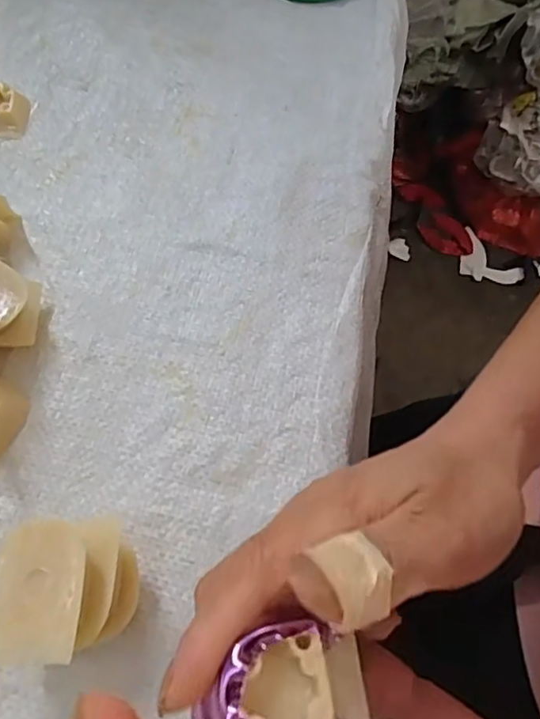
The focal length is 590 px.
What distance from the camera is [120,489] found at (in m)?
0.29

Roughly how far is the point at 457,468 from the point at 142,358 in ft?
0.59

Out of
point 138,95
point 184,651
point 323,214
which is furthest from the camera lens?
point 138,95

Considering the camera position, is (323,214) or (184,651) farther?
(323,214)

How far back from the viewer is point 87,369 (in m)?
0.32

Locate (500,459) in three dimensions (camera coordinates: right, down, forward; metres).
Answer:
(0.081, 0.033, 0.218)

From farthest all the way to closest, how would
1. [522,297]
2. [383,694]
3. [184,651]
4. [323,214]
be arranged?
1. [522,297]
2. [323,214]
3. [383,694]
4. [184,651]

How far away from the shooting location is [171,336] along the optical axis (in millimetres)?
328

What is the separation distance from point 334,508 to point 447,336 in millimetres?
967

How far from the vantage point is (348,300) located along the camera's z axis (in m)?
0.33

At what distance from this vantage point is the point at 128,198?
365 millimetres

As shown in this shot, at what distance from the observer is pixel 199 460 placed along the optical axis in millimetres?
300

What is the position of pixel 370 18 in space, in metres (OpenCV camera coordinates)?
(0.081, -0.273, 0.429)

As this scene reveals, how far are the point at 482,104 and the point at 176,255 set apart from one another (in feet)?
3.49

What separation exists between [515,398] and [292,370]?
0.12 metres

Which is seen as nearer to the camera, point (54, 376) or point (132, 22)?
point (54, 376)

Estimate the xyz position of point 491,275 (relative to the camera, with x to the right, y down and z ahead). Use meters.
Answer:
(0.455, -0.179, 1.198)

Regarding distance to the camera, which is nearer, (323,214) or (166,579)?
(166,579)

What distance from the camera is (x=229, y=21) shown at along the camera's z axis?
0.43 m

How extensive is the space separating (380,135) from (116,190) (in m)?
0.19

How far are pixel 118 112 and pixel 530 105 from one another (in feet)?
3.06

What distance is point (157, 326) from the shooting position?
33.0 cm

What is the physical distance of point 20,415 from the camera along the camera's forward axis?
1.001ft
